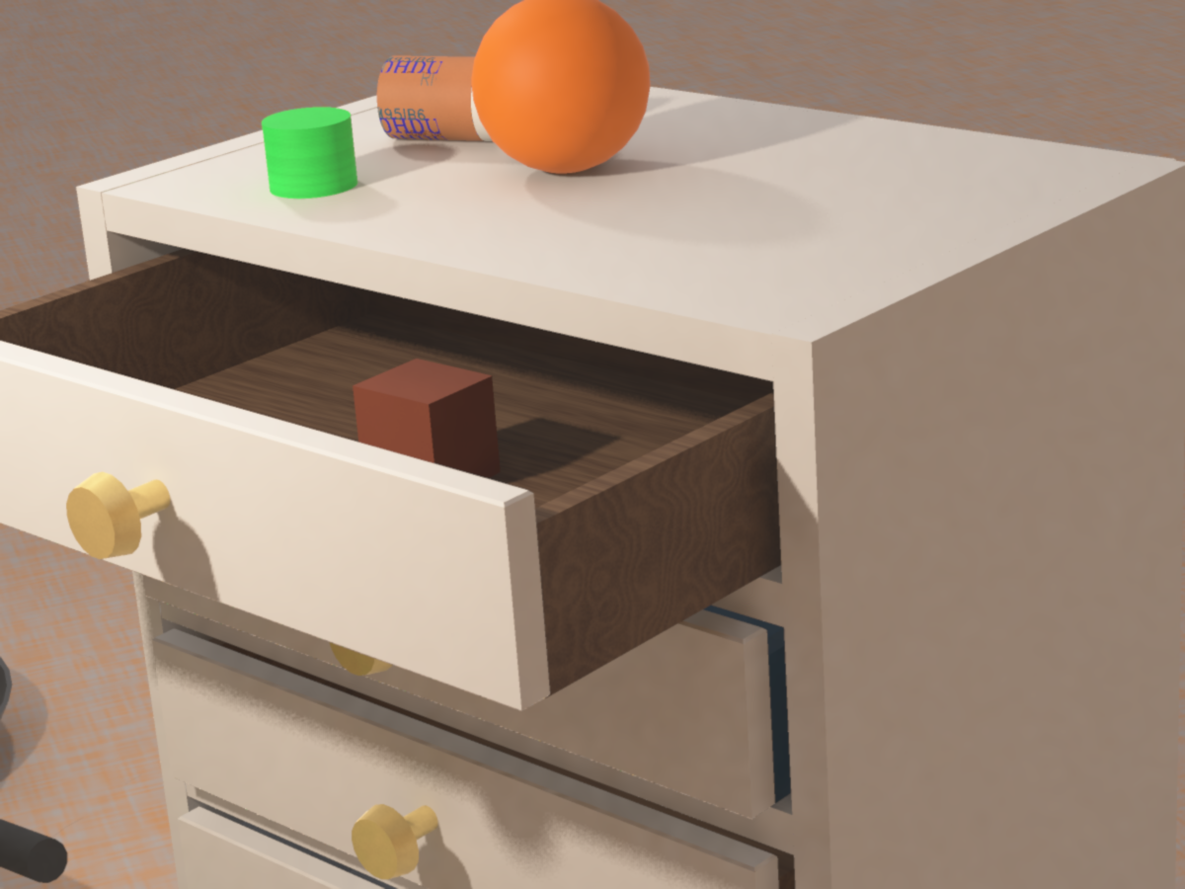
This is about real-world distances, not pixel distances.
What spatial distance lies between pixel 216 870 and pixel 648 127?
13.91 inches

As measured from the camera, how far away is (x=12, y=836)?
123.4 cm

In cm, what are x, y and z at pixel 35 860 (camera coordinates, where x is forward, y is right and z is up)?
(121.5, -26.9, -20.1)

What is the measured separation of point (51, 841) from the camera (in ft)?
4.004

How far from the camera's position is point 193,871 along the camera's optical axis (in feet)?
3.464

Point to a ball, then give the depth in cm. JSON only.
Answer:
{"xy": [561, 83], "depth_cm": 90.8}

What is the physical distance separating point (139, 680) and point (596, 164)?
0.714m

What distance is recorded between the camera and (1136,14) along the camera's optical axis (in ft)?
10.154

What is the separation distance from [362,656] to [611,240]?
6.67 inches

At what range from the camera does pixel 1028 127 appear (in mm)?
2627

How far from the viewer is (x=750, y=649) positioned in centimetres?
79.7

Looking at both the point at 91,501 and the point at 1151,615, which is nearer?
the point at 91,501

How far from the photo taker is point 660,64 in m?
3.013

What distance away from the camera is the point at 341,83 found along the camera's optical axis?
3033 mm

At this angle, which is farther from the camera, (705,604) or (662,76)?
(662,76)

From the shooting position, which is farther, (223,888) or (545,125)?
(223,888)

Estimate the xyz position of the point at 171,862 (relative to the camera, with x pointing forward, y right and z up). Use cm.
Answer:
(133.8, -22.4, -22.2)
